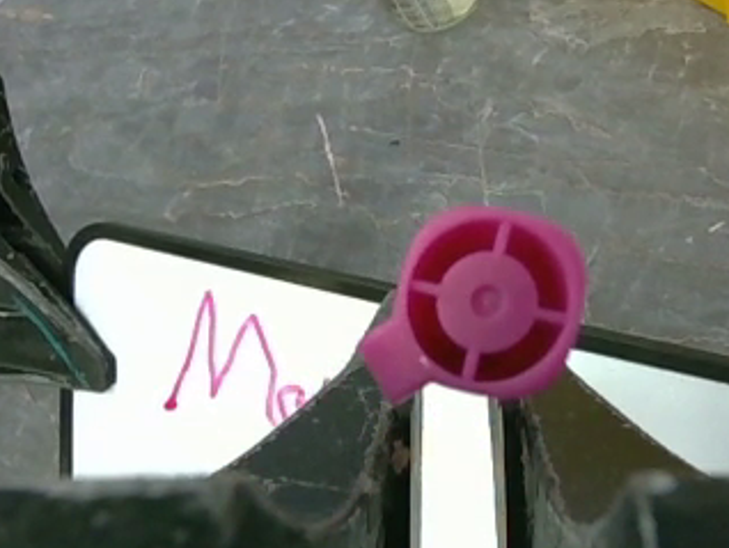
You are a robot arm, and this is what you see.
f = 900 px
What distance separates pixel x=682, y=390 from pixel x=271, y=175, in inches? No need to be exact. about 13in
Please compute the straight-line distance between pixel x=688, y=260 and pixel x=53, y=466. In inches, please. No need to be exact. about 12in
Depth reading at pixel x=682, y=390, in inches? No need to be exact. about 8in
